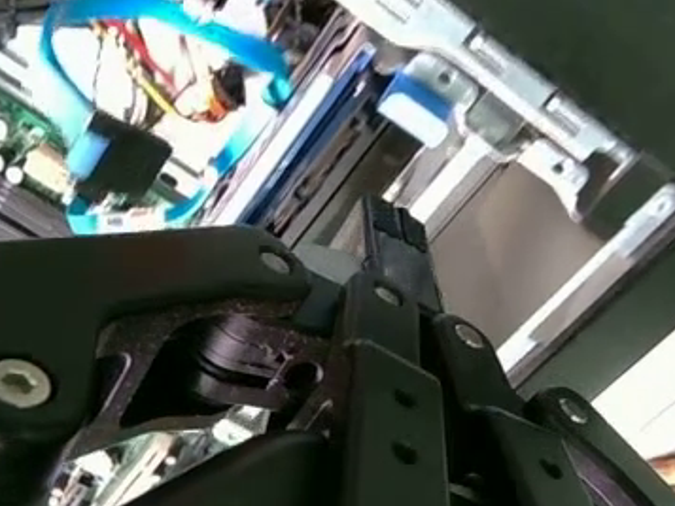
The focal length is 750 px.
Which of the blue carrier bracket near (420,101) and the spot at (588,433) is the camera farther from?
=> blue carrier bracket near (420,101)
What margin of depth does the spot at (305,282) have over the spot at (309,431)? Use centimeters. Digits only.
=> 2.6
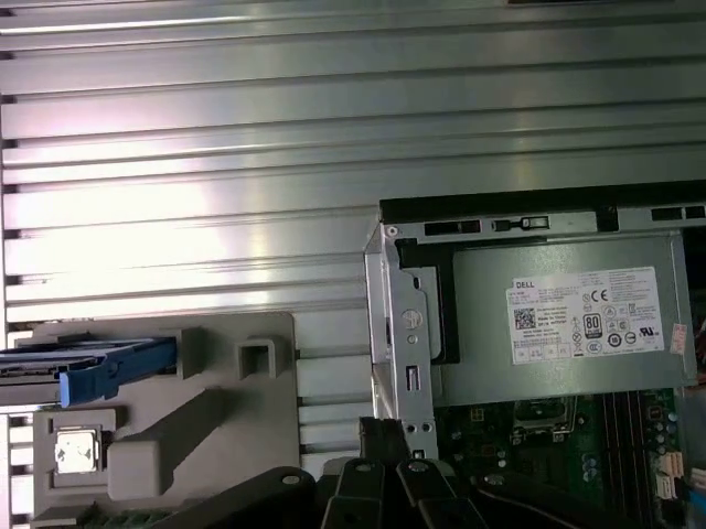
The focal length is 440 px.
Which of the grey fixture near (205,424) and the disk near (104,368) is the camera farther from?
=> grey fixture
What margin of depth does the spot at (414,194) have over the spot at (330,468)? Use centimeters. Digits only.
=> 26.3
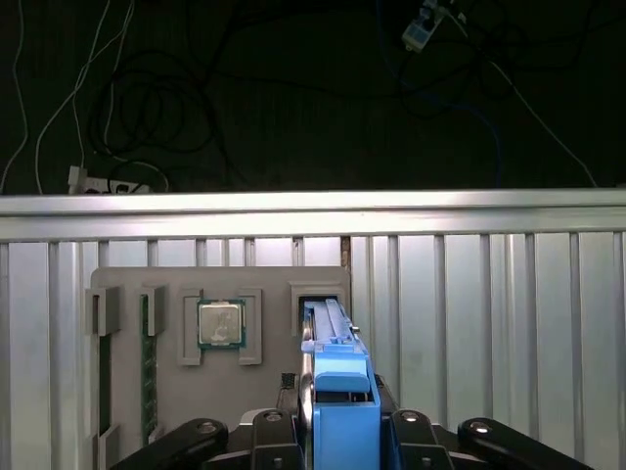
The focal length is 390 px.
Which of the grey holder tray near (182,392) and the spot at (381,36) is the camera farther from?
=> spot at (381,36)
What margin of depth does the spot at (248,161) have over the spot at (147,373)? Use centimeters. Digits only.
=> 86.1
